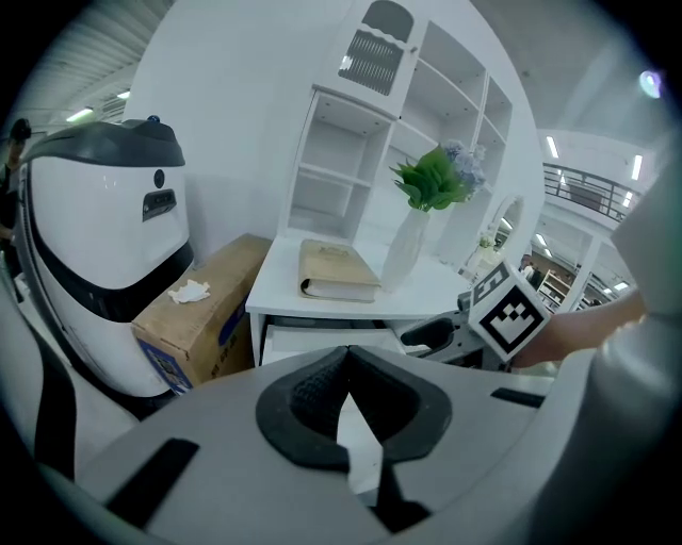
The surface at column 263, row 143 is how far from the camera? About 557 mm.
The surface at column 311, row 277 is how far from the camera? About 281 mm.
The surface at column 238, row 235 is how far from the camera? About 720 mm.
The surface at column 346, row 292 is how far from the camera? About 313 mm.
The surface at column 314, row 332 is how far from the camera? About 371 mm.
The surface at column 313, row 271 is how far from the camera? About 299 mm.
